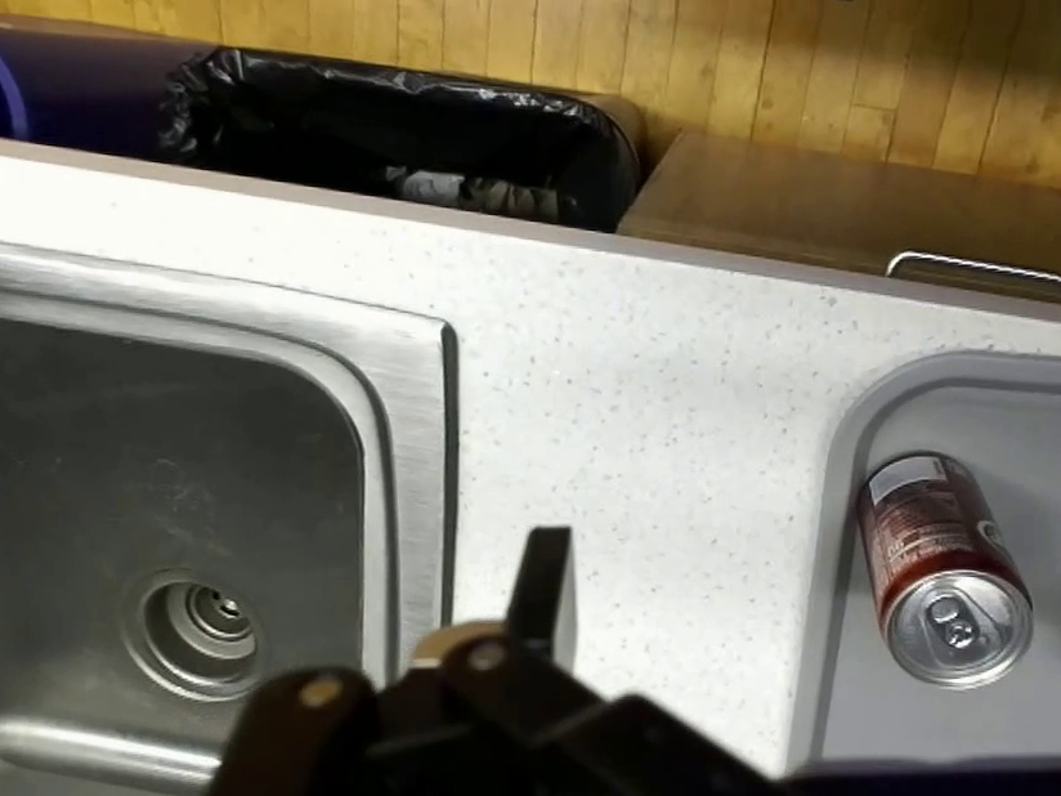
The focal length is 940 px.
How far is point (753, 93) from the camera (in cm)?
118.0
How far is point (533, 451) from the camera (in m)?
0.461
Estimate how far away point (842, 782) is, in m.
0.093
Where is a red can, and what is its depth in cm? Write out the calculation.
Location: (948, 587)
Opposite edges: (874, 601), (1003, 543)
Size in pixels = sqrt((1003 - 874)^2 + (601 - 543)^2) = 141 px
Physical size: about 5.5 cm
Depth = focal length * physical size / size in pixels = 940 * 5.5 / 141 = 36.7 cm
